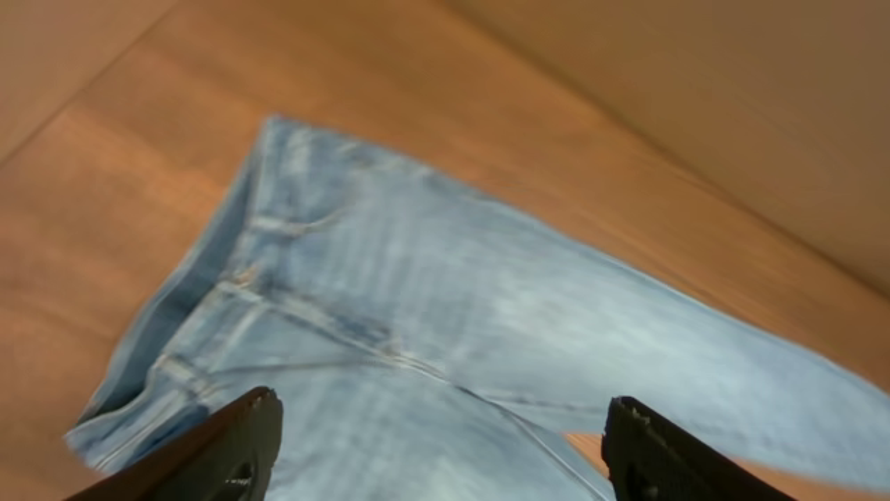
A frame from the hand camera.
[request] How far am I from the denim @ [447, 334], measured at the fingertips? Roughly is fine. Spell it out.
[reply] Three hundred ninety-four millimetres.
